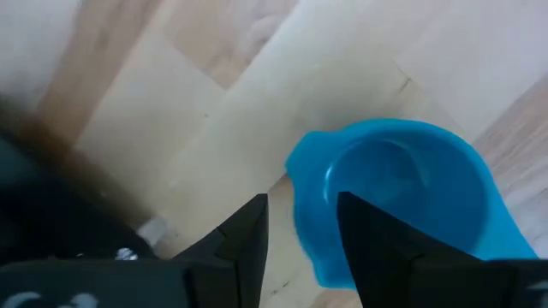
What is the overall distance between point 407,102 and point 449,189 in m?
0.038

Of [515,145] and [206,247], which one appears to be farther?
[515,145]

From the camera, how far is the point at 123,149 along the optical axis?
0.135m

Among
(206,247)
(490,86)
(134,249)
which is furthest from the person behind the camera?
(134,249)

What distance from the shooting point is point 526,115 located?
0.356 feet

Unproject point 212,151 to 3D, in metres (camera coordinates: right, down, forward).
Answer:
(-0.030, -0.003, 0.130)

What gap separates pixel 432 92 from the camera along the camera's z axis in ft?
0.361

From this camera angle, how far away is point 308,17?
0.353 feet

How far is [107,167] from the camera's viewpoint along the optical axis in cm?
13.9

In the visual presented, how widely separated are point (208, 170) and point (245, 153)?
0.067 ft

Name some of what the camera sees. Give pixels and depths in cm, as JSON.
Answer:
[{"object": "light blue measuring cup", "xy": [402, 197], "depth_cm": 11.8}]

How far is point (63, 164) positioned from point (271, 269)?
12.1 centimetres

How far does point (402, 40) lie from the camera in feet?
0.347

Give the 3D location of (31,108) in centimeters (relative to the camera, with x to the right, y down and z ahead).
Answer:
(-12.0, -2.4, 13.5)

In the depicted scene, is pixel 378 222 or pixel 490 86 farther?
pixel 490 86

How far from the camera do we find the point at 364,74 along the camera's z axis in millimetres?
111

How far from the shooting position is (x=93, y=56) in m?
0.123

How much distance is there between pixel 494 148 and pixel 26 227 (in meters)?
0.202
